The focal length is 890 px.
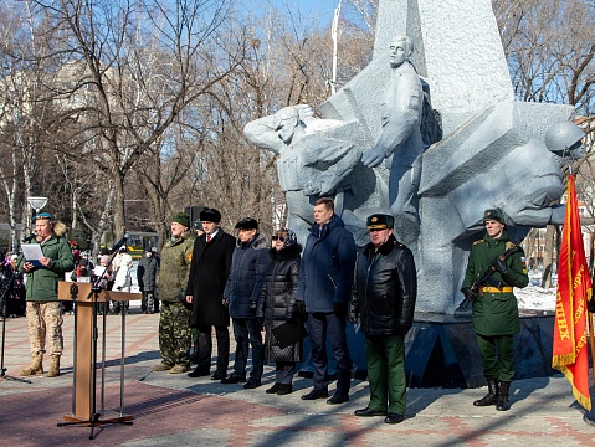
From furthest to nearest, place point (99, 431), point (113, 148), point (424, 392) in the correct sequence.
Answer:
1. point (113, 148)
2. point (424, 392)
3. point (99, 431)

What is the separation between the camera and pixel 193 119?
27.6 m

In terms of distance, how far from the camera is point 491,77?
11.7 m

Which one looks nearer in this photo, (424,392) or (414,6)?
(424,392)

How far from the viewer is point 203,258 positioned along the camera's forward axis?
389 inches

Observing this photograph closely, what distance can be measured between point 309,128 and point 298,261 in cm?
330

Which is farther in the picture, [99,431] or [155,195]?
[155,195]

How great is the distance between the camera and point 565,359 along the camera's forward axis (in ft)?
25.0

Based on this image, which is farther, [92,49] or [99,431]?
[92,49]

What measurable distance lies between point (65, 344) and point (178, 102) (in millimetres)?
9799

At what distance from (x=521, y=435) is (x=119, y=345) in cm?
823

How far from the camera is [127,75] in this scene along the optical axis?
26564mm

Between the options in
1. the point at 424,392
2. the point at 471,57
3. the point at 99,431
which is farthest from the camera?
the point at 471,57

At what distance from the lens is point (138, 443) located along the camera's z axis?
669 cm

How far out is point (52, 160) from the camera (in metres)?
31.1

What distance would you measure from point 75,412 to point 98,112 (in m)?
15.3

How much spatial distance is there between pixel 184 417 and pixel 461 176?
5098 mm

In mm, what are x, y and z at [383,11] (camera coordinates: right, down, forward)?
(1262, -3119, 13075)

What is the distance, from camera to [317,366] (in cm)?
867

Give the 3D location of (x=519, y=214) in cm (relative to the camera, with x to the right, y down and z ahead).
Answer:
(268, -11, 1076)

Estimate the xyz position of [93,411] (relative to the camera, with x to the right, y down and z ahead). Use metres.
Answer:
(-1.63, 1.51, 7.17)

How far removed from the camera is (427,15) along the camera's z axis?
39.5ft

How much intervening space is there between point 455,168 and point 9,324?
11.3m
